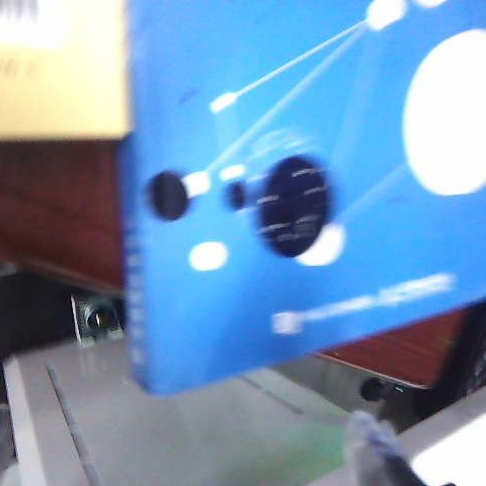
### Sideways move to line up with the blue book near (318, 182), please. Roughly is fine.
4 centimeters right

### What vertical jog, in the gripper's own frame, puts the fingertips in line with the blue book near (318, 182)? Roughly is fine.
3 centimeters up

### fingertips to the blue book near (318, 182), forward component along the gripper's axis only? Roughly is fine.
Around 7 centimeters

